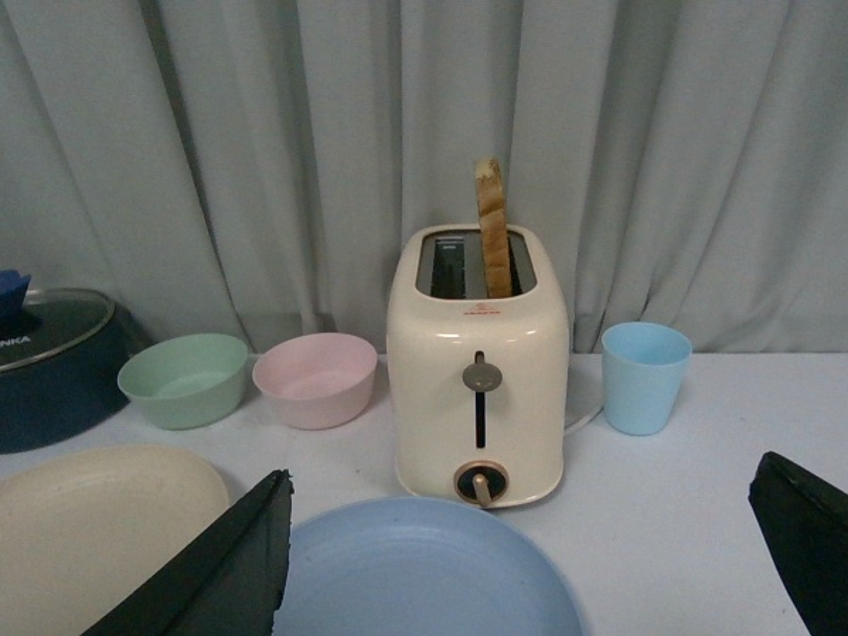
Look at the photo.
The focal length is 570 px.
Query: Which way in the image should the light blue cup be dragged so it ends up nearer the toaster, left or right? Answer in JSON.
Result: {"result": "left"}
Query: Suppose the light blue cup stays put and the gripper edges left from the camera's view. Does the gap between them shrink? Answer in JSON.
Result: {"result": "no"}
